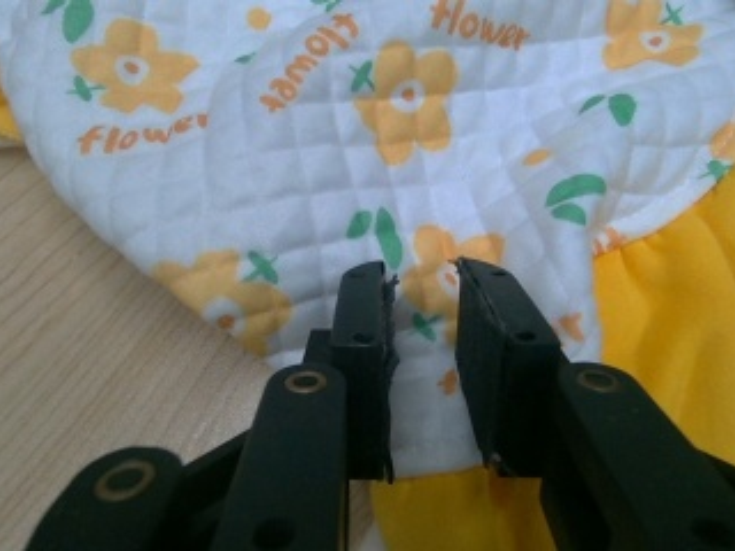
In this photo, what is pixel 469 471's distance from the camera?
0.288 feet

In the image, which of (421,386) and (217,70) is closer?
(421,386)

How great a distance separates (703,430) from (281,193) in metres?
0.090

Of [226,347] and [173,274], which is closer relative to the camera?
[173,274]

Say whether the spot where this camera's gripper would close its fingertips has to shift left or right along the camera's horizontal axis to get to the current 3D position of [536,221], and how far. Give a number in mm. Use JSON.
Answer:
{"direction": "right", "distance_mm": 22}

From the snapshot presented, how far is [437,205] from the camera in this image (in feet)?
0.346

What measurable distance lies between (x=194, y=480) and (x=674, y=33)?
0.153 meters

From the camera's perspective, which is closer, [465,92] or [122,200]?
[122,200]

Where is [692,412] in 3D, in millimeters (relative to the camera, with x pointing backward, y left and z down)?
(-91, -60, 25)

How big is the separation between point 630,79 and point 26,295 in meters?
0.159

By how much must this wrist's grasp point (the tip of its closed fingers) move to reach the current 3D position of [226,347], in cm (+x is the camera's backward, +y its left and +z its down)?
(-0.7, 4.5, 1.0)

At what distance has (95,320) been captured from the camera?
124 mm

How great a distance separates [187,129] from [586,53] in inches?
4.00

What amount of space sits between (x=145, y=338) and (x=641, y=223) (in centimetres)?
11.7

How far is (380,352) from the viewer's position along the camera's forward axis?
0.241 feet

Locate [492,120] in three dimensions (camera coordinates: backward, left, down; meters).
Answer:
(-0.118, -0.030, -0.037)

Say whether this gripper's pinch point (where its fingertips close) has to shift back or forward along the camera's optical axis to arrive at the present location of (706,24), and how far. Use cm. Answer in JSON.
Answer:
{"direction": "forward", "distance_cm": 1.8}

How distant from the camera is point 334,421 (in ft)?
0.204

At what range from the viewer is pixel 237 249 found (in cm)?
9.4

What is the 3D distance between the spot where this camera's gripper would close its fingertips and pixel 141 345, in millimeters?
67

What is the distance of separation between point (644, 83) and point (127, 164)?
115 millimetres

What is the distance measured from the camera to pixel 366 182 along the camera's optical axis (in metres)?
0.103

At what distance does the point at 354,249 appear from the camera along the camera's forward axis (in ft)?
0.322

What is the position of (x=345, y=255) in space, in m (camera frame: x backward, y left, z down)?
(-0.097, 0.004, -0.004)

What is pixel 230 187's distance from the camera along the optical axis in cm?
9.7
